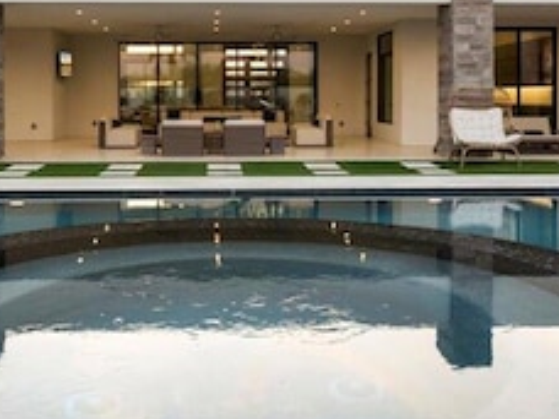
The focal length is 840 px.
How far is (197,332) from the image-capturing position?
4.13m

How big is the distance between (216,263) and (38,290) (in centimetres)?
115

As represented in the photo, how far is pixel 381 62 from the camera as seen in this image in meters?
19.5

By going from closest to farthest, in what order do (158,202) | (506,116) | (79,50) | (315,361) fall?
(315,361) < (158,202) < (506,116) < (79,50)

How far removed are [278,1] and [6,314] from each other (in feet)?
35.0

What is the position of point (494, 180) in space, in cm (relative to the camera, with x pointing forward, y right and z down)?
(1171, 293, -44)

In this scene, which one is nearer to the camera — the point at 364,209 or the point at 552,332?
the point at 552,332

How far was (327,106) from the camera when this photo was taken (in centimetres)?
2142

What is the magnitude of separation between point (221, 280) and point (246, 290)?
0.74ft

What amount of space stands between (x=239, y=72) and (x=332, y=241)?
1619 cm

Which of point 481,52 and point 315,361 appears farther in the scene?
point 481,52

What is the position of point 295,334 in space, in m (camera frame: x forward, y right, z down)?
(4.17, 0.07, 0.59)

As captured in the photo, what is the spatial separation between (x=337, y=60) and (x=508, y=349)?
59.4ft

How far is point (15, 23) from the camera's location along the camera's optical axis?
1728 centimetres

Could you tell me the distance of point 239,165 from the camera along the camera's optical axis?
13864 millimetres

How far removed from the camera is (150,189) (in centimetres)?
1051

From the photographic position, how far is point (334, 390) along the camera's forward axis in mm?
3425

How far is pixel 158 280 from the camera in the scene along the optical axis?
4968mm

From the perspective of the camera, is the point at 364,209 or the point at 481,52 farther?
the point at 481,52

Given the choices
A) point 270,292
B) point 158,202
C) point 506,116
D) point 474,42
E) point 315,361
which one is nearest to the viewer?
point 315,361

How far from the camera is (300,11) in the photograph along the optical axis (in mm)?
15061

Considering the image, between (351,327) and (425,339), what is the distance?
0.39m

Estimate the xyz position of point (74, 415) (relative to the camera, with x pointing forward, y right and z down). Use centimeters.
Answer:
(301, -72, 71)
